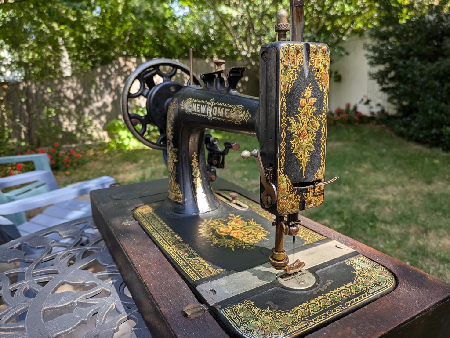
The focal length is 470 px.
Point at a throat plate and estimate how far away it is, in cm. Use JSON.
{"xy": [296, 279], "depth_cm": 41.2}
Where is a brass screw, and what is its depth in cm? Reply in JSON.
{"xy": [282, 24], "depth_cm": 36.6}
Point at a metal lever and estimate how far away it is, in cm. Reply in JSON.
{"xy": [267, 186], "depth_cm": 40.0}
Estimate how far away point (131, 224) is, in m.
0.555
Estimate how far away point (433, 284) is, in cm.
40.6
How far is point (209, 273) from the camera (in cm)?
43.3
